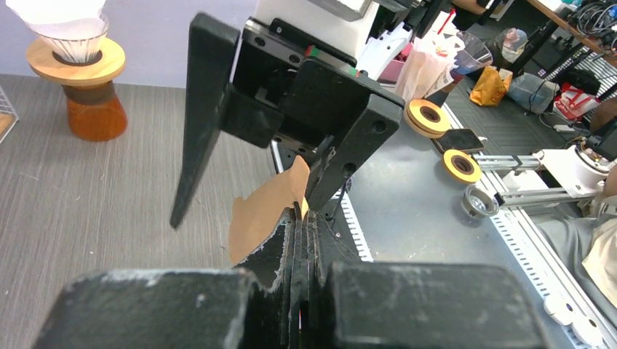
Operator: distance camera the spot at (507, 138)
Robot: About 2.681 metres
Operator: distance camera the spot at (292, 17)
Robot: About 0.159 metres
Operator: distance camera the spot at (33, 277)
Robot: About 0.395 metres
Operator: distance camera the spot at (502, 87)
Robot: About 2.837 metres
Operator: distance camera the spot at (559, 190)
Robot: About 0.826 metres
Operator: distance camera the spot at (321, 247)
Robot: About 0.091 metres
